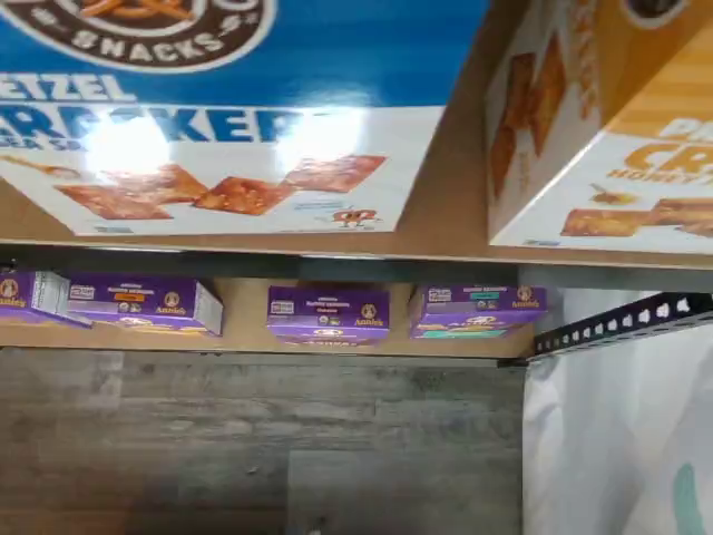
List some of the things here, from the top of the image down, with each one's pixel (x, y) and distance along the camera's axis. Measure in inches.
- yellow pretzel cracker box: [599, 113], 7.0 in
- blue pretzel cracker box: [118, 117], 7.1 in
- purple snack box: [32, 298], 29.4 in
- purple snack box: [184, 305], 29.5 in
- purple snack box: [455, 311], 30.1 in
- black perforated metal bracket: [657, 314], 23.9 in
- purple snack box: [295, 315], 29.6 in
- white plastic sheet: [618, 439], 37.9 in

